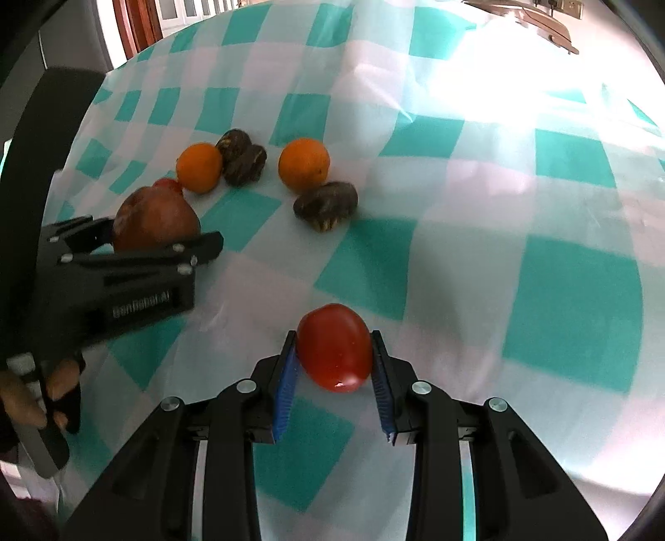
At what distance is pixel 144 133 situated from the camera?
248 millimetres

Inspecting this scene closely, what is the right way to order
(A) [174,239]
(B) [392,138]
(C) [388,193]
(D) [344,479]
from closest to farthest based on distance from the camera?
(D) [344,479]
(A) [174,239]
(C) [388,193]
(B) [392,138]

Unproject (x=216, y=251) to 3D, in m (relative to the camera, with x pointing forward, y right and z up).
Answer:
(0.155, -0.077, 0.016)

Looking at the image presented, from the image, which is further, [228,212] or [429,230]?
[228,212]

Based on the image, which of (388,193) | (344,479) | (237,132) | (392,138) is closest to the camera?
(344,479)

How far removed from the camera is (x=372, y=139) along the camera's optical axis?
7.23 inches

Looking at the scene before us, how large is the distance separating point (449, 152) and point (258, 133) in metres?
0.18

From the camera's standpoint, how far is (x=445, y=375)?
103 millimetres

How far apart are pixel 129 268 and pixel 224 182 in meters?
0.15

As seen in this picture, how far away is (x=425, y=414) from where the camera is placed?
0.06 meters

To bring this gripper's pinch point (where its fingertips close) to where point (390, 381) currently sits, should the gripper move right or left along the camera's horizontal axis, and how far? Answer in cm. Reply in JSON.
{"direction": "right", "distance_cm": 1.8}

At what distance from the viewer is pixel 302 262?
0.522 ft

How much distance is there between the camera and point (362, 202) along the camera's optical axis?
0.553 ft

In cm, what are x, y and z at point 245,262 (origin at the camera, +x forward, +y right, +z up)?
(16.1, -5.8, 0.9)

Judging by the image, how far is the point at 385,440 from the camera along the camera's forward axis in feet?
0.34

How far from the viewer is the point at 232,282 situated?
153 mm

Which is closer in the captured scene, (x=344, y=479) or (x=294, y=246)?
(x=344, y=479)

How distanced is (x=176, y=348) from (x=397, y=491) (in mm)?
146

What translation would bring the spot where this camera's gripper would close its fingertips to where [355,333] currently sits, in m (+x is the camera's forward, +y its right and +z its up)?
(-0.026, 0.008, 0.014)

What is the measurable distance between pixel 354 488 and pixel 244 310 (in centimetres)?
11.5

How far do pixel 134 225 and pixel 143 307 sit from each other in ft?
0.20

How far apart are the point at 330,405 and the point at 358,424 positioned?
0.02 meters

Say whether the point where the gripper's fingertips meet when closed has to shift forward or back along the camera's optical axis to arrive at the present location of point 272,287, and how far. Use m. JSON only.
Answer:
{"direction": "forward", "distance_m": 0.022}

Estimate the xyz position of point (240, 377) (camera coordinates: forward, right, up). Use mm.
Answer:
(122, -50, -53)

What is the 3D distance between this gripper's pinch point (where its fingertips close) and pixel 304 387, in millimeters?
26

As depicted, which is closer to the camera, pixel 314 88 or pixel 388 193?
pixel 388 193

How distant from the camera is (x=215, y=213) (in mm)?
188
